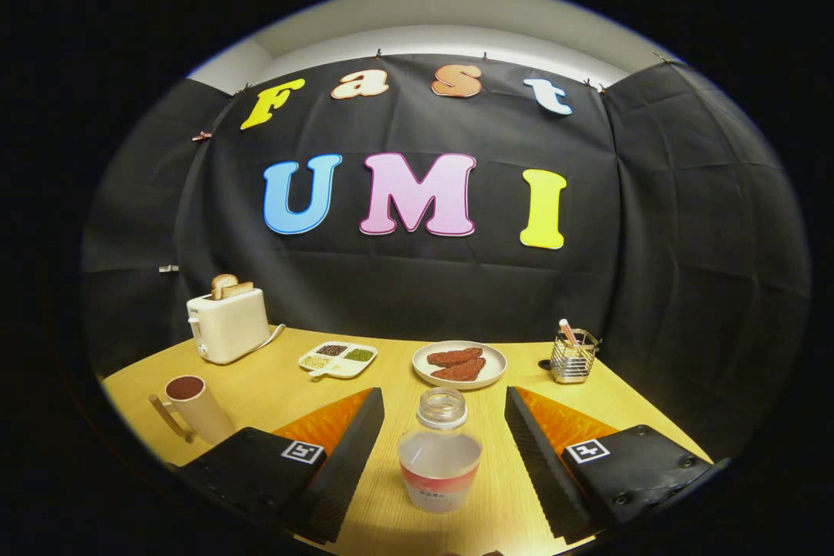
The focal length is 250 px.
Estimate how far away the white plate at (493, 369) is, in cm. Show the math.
Real size ≈ 19.1 cm
Edges: (412, 365), (506, 365)
Size in the image = 506 - 412 = 94 px
Distance from the camera = focal length * real size / size in the image = 250 * 19.1 / 94 = 50.8 cm
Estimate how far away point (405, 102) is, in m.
0.64
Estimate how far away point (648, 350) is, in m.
0.62
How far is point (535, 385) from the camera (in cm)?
43.2
